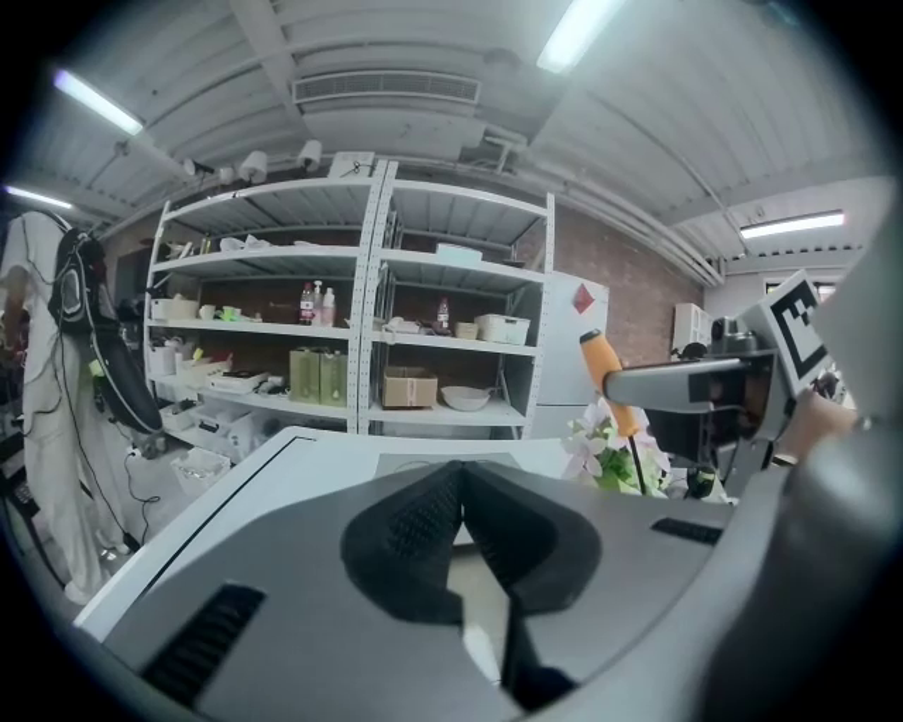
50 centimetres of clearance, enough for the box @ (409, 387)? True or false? true
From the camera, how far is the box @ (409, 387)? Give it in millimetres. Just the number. 1091
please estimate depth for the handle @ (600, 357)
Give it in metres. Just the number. 0.154
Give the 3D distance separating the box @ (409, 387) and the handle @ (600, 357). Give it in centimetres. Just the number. 101.0
